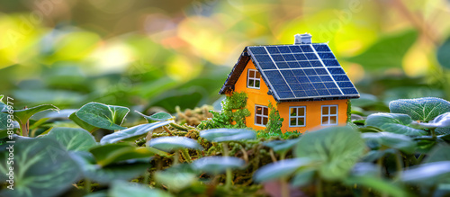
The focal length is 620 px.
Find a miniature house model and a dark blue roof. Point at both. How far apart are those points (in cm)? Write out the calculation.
Miniature house model: pixel (292, 85), depth ≈ 39.1 cm
Dark blue roof: pixel (300, 72), depth ≈ 40.1 cm
Gap in the image plane ≈ 1.0 cm
Depth gap = 40.1 - 39.1 = 1.0 cm
Distance = √(gap in the image plane² + depth gap²) = √(1.0² + 1.0²) = 1.4 cm
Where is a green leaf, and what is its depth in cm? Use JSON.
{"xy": [108, 170], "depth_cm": 31.8}
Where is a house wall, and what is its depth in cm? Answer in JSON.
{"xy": [284, 106], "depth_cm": 39.2}
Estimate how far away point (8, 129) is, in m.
0.369
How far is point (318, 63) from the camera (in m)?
0.412
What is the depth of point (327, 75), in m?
0.406
